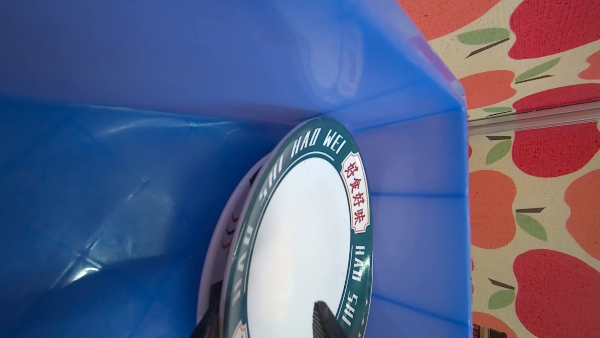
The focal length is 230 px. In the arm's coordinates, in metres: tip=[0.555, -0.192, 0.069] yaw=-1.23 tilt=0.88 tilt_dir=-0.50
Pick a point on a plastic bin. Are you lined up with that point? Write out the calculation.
Plastic bin: at (89, 193)
Going straight down, the gripper lands at: (255, 307)
Gap right in the image: about -0.057 m
Gap up in the image: about 0.047 m
Image right, in the arm's axes = (cos(yaw), sin(yaw)) = (cos(-1.23), sin(-1.23)) = (0.334, -0.942)
Image up, in the arm's axes = (-sin(yaw), cos(yaw)) = (0.942, 0.334)
Move = gap right * image right + gap up * image up = -0.057 * (0.334, -0.942) + 0.047 * (0.942, 0.334) = (0.025, 0.069) m
Target = tip + move = (0.555, -0.192) + (0.025, 0.069) = (0.580, -0.123) m
Length of the move = sqrt(0.025^2 + 0.069^2) = 0.073 m
Lined up (within 0.02 m)? 0.073 >= 0.02, so no
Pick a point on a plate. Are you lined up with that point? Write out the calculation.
Plate: at (300, 260)
Going straight down, the gripper lands at: (255, 307)
Gap right in the image: about 0.057 m
Gap up in the image: about 0.005 m
Image right, in the arm's axes = (cos(yaw), sin(yaw)) = (cos(-1.23), sin(-1.23)) = (0.334, -0.942)
Image up, in the arm's axes = (-sin(yaw), cos(yaw)) = (0.942, 0.334)
Move = gap right * image right + gap up * image up = 0.057 * (0.334, -0.942) + 0.005 * (0.942, 0.334) = (0.024, -0.052) m
Target = tip + move = (0.555, -0.192) + (0.024, -0.052) = (0.579, -0.244) m
Length of the move = sqrt(0.024^2 + (-0.052)^2) = 0.057 m
Lined up (within 0.02 m)? 0.057 >= 0.02, so no
